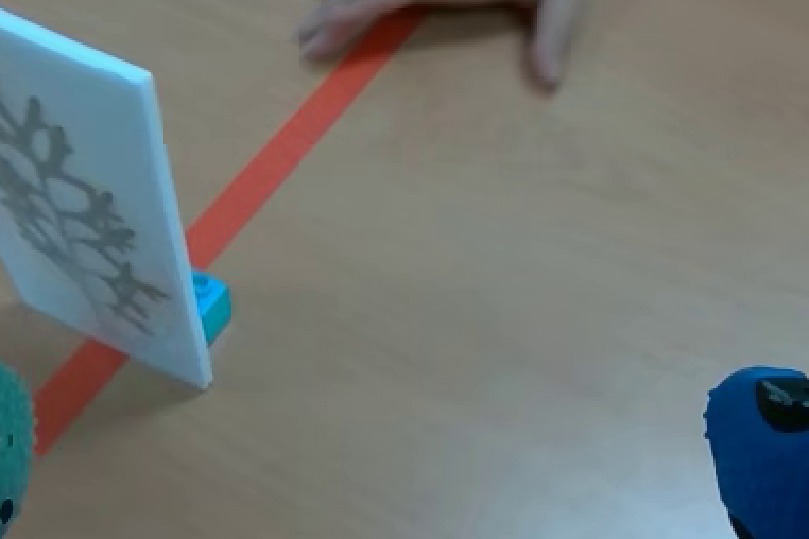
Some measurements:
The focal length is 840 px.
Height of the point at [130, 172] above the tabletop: 11.4 cm
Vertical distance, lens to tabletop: 29.1 cm
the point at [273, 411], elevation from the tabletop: 0.0 cm
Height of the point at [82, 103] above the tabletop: 13.4 cm
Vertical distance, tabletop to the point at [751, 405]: 20.3 cm
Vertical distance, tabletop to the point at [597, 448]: 0.0 cm
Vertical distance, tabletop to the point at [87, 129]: 12.4 cm
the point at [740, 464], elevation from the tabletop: 19.7 cm
